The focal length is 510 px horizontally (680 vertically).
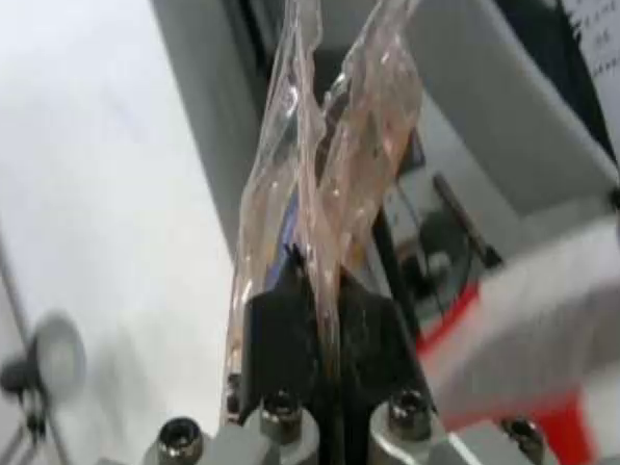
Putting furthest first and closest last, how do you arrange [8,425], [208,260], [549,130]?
[549,130] > [8,425] > [208,260]

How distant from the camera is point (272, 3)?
34.99 inches

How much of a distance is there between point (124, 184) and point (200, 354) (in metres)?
0.278

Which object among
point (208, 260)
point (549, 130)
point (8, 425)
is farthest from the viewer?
point (549, 130)

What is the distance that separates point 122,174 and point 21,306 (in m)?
0.379

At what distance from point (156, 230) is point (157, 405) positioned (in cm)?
26.1

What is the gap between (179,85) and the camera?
878 mm

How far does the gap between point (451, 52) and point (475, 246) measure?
3.823 feet

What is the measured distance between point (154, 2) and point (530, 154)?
128.0cm

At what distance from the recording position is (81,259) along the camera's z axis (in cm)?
99.6

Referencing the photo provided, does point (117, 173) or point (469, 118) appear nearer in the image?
point (117, 173)

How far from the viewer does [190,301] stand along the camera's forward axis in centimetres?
90.8

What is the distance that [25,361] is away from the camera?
80.9 centimetres

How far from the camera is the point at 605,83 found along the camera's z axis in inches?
97.62

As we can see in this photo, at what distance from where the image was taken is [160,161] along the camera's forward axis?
901mm

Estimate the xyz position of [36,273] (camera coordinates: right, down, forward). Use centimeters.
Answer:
(-58.6, 6.4, 104.4)

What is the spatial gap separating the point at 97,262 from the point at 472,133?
1.348m

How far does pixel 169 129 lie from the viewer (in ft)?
2.909

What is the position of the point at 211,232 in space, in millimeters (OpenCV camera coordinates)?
(-172, 1, 877)

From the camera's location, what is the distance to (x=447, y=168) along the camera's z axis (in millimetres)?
2906

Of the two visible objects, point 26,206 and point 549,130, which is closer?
point 26,206

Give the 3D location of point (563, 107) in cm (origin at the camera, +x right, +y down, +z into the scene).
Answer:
(70.2, -25.7, 150.2)
